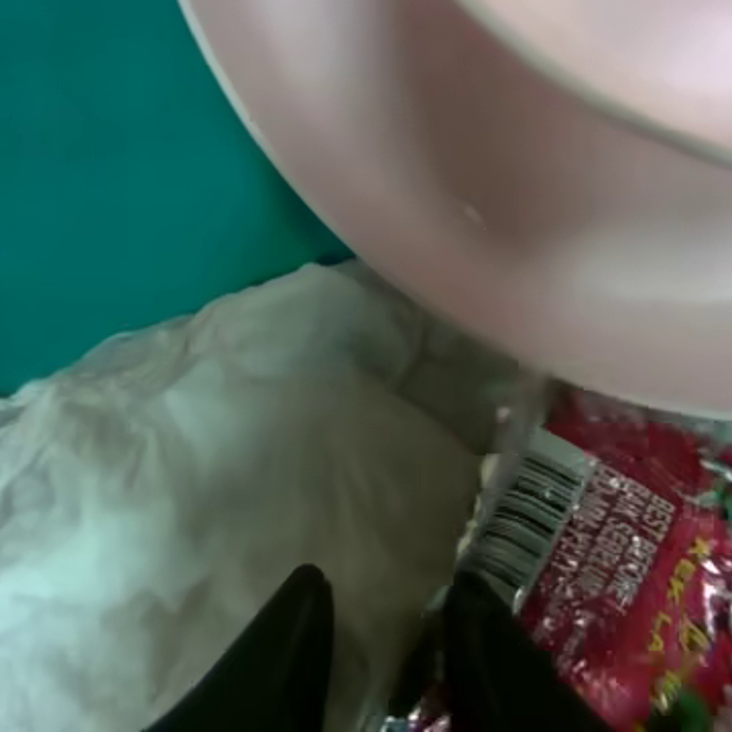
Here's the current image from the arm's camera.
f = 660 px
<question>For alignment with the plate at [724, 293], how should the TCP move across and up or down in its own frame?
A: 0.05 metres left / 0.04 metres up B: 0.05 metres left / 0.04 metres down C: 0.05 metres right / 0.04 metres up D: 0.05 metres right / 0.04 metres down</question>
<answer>C</answer>
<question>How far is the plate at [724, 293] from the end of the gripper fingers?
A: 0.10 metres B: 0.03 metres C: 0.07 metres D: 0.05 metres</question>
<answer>C</answer>
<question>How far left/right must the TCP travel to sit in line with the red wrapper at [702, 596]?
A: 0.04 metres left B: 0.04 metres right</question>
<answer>B</answer>
